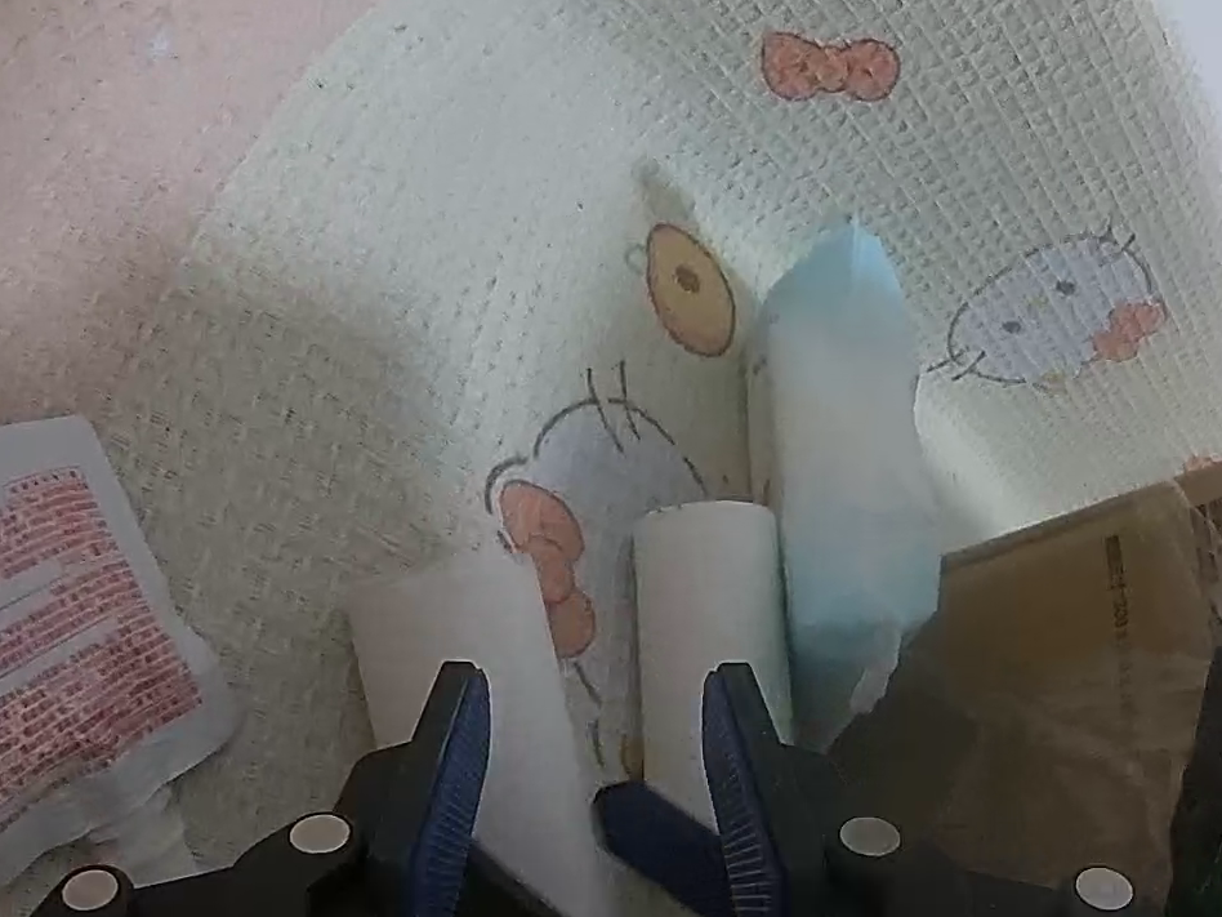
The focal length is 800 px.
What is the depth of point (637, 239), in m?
0.300
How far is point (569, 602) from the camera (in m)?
0.226
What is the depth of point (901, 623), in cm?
22.0
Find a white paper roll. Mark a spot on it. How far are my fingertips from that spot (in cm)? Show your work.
Where the fingertips would meet: at (611, 697), depth ≈ 13.1 cm
White paper roll: at (708, 577), depth ≈ 22.7 cm
Forward = object depth - fingertip depth = 22.7 - 13.1 = 9.6 cm
Right of the fingertips ≈ 2.8 cm
Down from the fingertips ≈ -1.0 cm
Straight-line distance = √(forward² + right² + down²) = √(9.6² + 2.8² + (-1.0)²) = 10.0 cm
